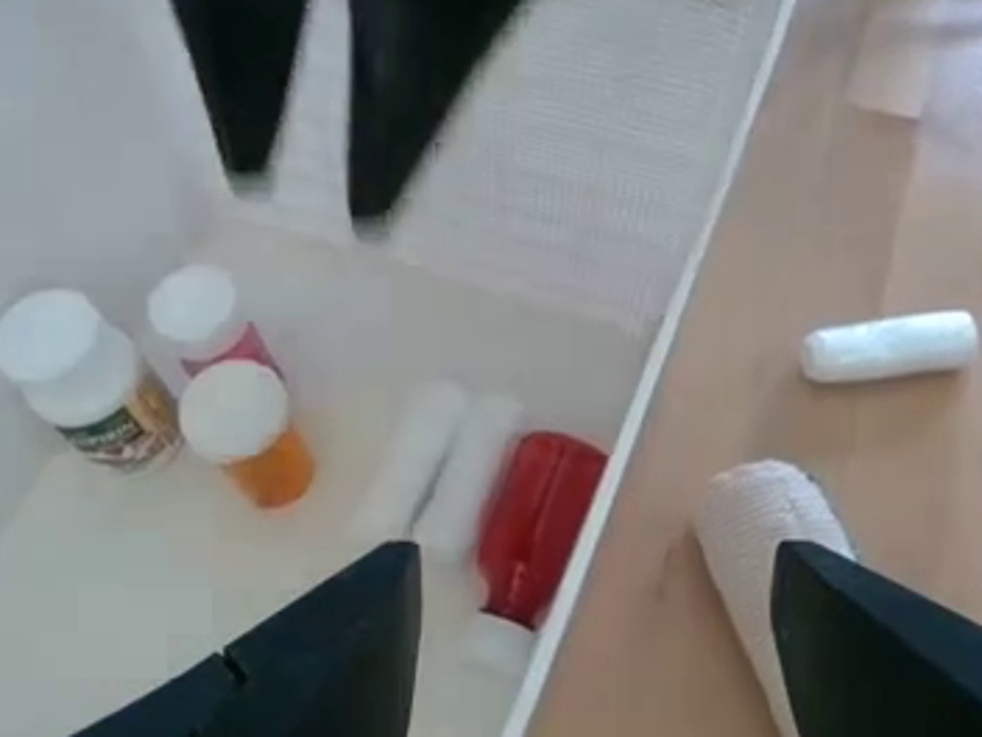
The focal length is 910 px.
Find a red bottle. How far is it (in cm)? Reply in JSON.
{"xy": [550, 478], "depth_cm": 40.6}
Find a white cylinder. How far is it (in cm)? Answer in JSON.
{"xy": [899, 347], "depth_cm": 43.7}
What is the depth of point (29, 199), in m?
0.39
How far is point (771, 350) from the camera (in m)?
0.46
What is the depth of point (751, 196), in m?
0.51
